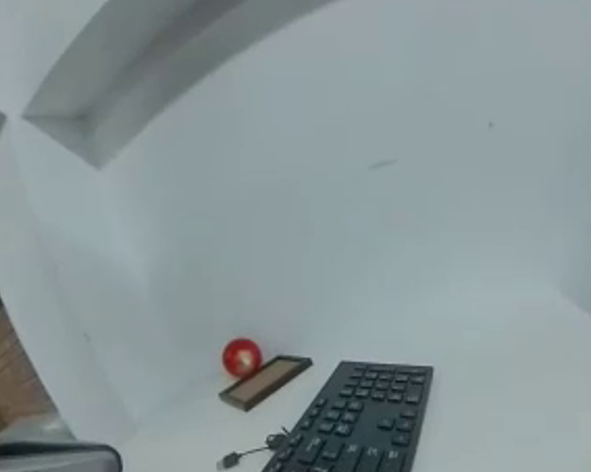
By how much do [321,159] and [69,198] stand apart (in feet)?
1.893

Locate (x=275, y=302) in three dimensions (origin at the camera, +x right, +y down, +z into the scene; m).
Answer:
(-0.040, 0.131, 0.618)

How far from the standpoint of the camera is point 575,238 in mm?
405

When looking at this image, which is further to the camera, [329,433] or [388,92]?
[388,92]

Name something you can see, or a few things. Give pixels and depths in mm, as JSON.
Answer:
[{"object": "keyboard", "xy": [361, 418], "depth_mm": 275}]

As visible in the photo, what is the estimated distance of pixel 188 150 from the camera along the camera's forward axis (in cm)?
65.0

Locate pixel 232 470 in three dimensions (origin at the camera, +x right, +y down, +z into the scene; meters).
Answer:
(-0.084, 0.280, 0.310)

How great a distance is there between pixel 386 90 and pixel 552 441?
0.520 m

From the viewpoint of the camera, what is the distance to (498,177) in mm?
449

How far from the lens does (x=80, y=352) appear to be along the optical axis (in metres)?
0.593

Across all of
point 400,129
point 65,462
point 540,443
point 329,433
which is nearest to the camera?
point 65,462

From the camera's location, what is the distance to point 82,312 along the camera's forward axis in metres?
0.595

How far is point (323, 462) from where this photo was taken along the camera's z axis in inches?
8.74

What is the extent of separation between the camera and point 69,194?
0.675 m

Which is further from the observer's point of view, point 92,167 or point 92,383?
point 92,167

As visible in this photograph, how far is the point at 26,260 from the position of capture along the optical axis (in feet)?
2.102

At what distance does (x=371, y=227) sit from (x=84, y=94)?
72.5 centimetres

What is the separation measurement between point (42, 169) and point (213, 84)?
43.1 centimetres
